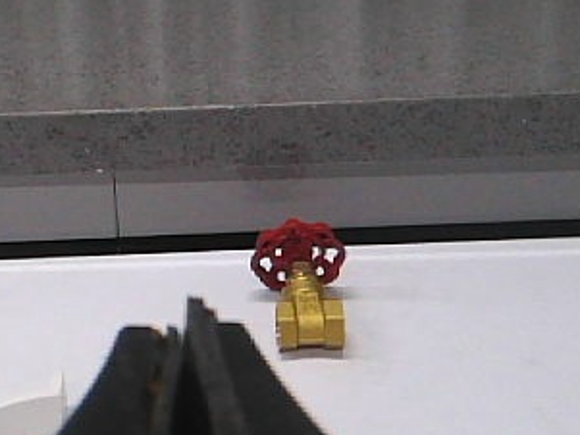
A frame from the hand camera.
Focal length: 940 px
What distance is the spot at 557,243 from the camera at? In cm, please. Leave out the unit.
59.5
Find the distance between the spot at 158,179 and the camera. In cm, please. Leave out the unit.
57.0
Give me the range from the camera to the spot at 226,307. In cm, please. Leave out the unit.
52.7
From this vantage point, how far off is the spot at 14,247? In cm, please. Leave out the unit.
58.6
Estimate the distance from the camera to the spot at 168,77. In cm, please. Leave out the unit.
59.5
